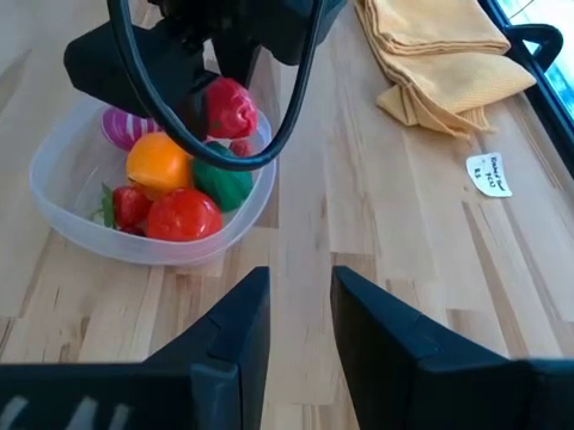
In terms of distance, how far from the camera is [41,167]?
1.032 feet

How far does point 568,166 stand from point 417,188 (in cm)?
19.3

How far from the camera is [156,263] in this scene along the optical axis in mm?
272

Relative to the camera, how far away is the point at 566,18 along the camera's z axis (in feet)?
11.017

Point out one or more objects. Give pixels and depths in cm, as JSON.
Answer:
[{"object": "small paper tag", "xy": [489, 173], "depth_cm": 41.2}]

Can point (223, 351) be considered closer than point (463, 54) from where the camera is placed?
Yes

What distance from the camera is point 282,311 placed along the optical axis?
0.289m

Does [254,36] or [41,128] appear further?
[41,128]

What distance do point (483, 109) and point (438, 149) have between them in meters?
0.107

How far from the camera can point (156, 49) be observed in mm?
186

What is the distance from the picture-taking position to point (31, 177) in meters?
0.291

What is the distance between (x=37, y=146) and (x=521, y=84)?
0.544 meters

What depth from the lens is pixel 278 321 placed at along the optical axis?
283 millimetres

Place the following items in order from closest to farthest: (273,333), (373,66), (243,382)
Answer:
1. (243,382)
2. (273,333)
3. (373,66)

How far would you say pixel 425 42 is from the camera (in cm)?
51.8

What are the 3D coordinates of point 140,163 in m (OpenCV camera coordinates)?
(-0.109, -0.038, 0.282)

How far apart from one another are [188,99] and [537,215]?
0.356 m

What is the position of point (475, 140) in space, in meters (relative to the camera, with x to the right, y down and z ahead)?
(0.208, -0.083, 0.440)
